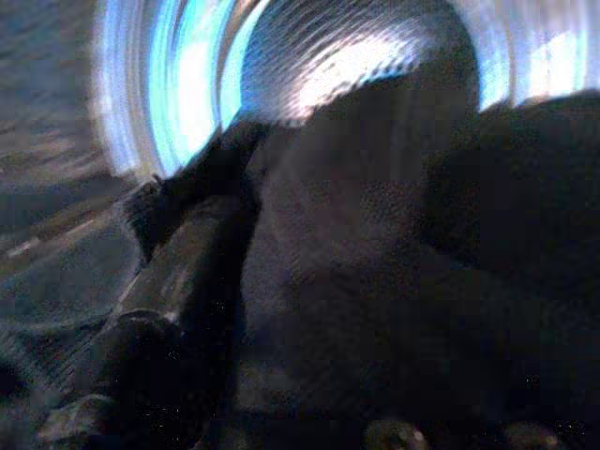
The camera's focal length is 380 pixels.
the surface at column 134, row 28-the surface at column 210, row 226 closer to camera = The surface at column 210, row 226
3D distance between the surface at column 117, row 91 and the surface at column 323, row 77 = 25.1 centimetres
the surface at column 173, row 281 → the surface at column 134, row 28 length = 47.8 centimetres
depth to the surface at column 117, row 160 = 47.1 centimetres
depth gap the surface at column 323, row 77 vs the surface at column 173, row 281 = 41.1 centimetres
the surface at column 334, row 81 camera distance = 46.8 centimetres
